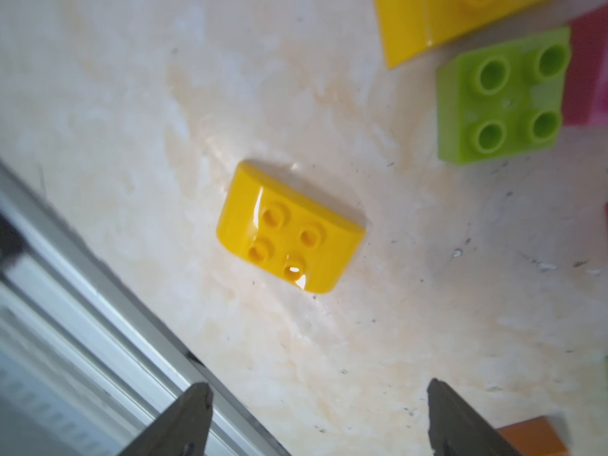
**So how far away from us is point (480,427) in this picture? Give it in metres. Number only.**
0.063

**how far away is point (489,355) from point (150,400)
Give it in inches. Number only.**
8.5

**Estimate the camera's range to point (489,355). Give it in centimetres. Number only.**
13.3

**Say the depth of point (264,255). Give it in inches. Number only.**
4.2

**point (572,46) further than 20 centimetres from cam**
No.

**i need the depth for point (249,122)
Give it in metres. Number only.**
0.111

